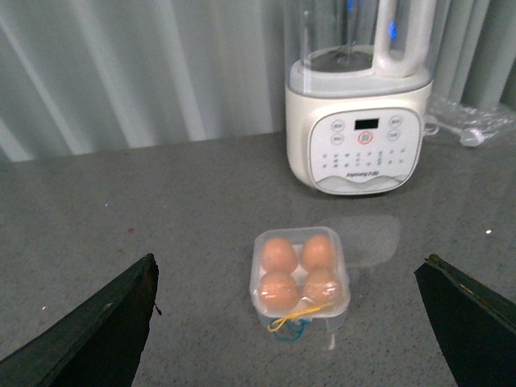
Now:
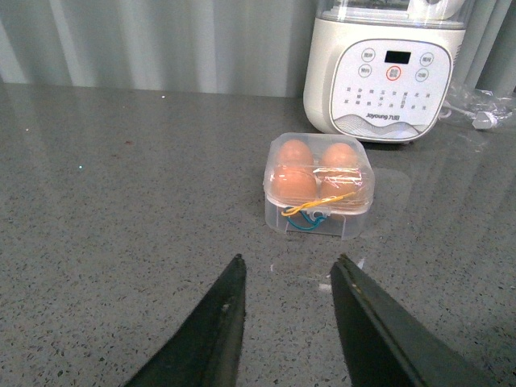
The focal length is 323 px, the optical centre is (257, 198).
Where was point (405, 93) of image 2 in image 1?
[380, 152]
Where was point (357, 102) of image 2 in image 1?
[335, 166]
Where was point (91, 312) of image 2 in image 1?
out of view
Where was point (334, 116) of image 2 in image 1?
[316, 179]
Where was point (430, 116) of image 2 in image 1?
[409, 166]
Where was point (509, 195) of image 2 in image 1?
[490, 243]
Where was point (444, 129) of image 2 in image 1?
[432, 150]
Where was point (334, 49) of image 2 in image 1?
[305, 122]
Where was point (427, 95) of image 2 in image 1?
[402, 150]
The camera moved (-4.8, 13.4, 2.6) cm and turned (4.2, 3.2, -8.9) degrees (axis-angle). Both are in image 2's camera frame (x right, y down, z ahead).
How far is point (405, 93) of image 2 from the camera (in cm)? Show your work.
Same point in image 1: (380, 152)
Lens distortion: small
Corrected for the turn = (380, 152) rotated by (-4.2, -3.2, 8.9) degrees = (363, 194)
Shift in y = 194 - 93 = 101 px
Pixels from centre = 194 - 198 = -4 px
Depth = (focal length * move down - pixels from centre * move ahead) / shift = (323 * 13.4 - (-4) * 2.6) / 101 = (4328.2 - (-10.4)) / 101 = 4338.6 / 101 = 43.0 cm
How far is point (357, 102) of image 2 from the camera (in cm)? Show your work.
Same point in image 1: (335, 166)
Lens distortion: small
Corrected for the turn = (335, 166) rotated by (-4.2, -3.2, 8.9) degrees = (318, 201)
Shift in y = 201 - 102 = 99 px
Pixels from centre = 201 - 198 = 3 px
Depth = (focal length * move down - pixels from centre * move ahead) / shift = (323 * 13.4 - 3 * 2.6) / 99 = (4328.2 - 7.8) / 99 = 4320.4 / 99 = 43.6 cm
